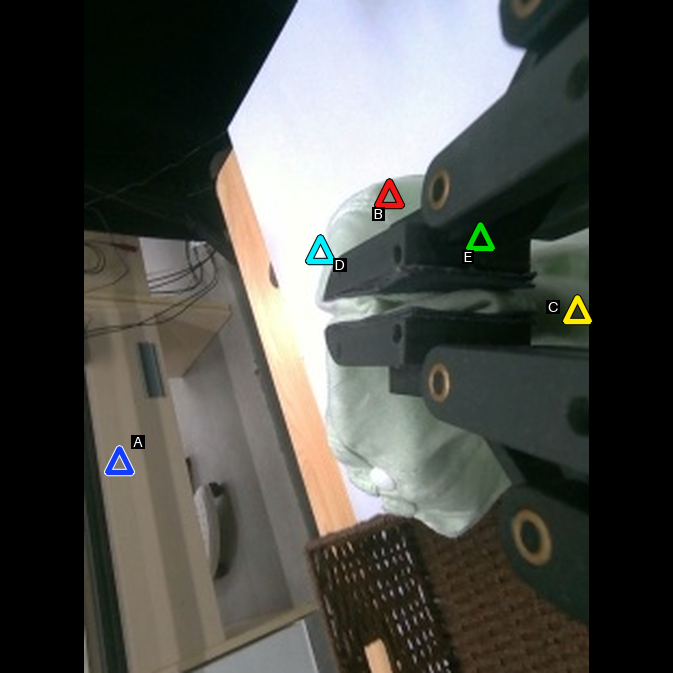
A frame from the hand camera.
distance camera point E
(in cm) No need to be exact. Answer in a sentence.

The camera is separated from point E by 8 cm.

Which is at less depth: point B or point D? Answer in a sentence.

For point B versus point D, closer to the camera is point B.

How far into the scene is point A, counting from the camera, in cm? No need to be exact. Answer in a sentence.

Point A lies at roughly 140 cm from the camera.

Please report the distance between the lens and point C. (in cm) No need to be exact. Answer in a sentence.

Looking through the camera, point C is about 9 cm away.

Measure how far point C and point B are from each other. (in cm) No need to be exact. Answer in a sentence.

The straight-line distance between point C and point B is 6 cm.

